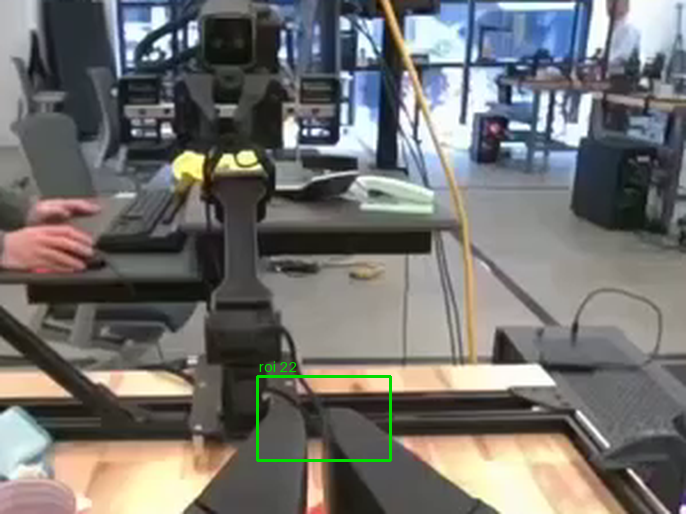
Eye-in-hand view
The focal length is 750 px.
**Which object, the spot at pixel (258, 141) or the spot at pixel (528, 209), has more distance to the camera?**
The spot at pixel (528, 209)

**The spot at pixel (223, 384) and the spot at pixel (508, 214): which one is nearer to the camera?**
The spot at pixel (223, 384)

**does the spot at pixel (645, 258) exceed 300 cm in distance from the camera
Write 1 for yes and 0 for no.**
1

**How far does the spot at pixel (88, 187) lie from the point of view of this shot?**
237 cm

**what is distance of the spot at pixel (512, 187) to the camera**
571 cm

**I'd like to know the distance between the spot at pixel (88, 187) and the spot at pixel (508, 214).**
343 cm

